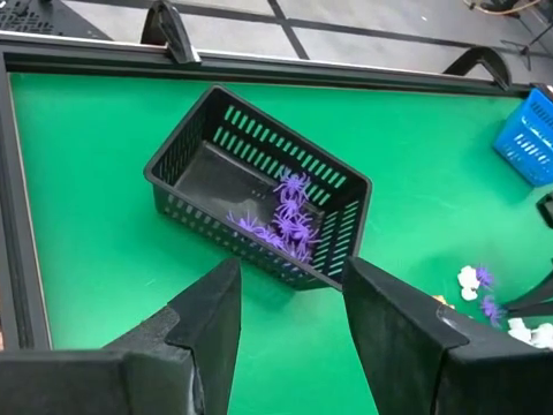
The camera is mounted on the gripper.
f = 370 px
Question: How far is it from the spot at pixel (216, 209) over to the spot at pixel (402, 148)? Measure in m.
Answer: 0.279

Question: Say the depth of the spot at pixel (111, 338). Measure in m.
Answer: 0.211

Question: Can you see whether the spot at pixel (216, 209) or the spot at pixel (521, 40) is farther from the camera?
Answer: spot at pixel (521, 40)

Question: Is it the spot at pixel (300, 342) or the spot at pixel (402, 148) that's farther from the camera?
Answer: spot at pixel (402, 148)

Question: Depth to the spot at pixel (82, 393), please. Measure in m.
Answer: 0.035

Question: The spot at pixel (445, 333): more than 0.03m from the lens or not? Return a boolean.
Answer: True

